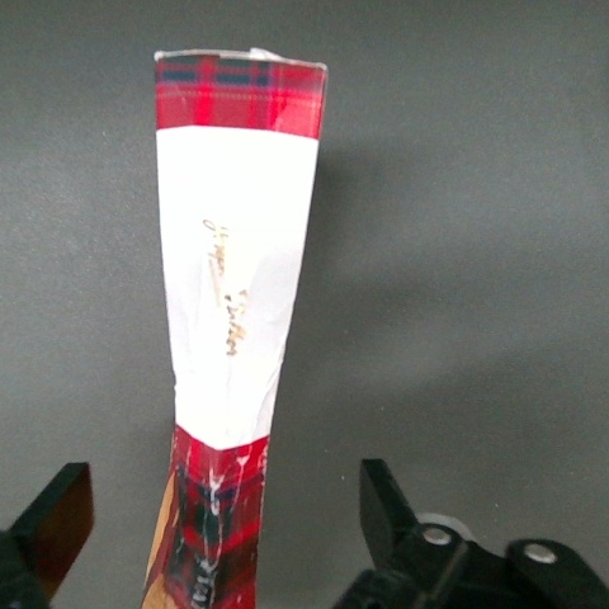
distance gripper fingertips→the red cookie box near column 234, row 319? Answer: My estimate: 7.3 centimetres.
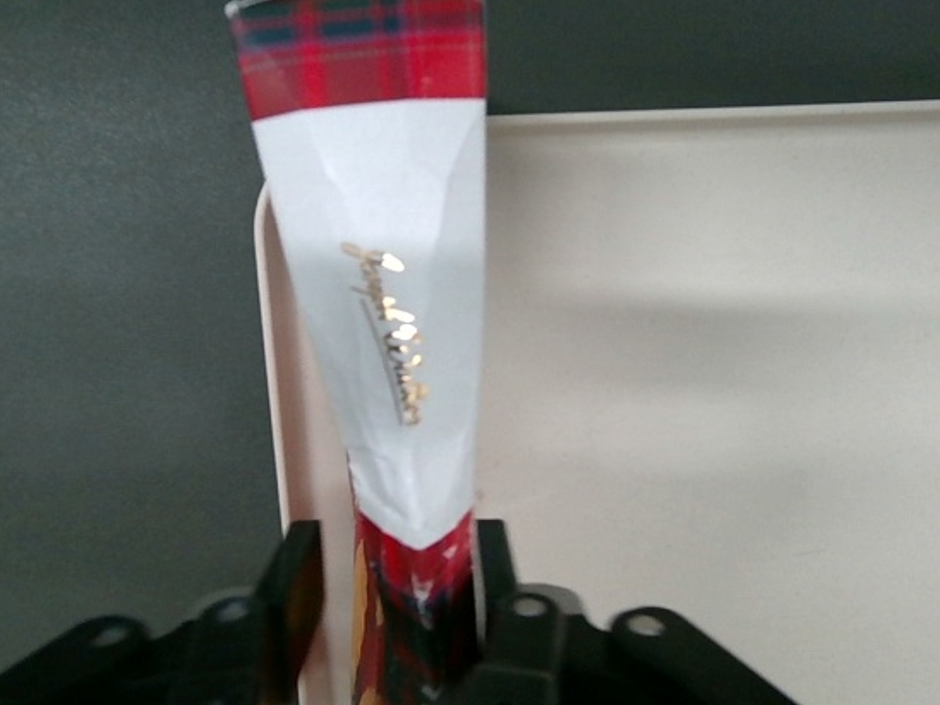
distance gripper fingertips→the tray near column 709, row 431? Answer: My estimate: 13.6 centimetres.
